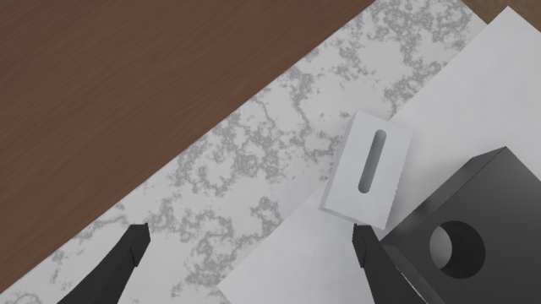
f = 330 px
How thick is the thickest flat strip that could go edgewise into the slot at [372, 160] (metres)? 0.011
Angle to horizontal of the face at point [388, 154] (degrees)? 0
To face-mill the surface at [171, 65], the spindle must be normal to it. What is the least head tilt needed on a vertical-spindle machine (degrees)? 0
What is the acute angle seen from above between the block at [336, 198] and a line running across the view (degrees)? 69
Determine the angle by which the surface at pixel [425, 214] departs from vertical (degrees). 1
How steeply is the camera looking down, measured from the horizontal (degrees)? 77
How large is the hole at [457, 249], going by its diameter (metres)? 0.047
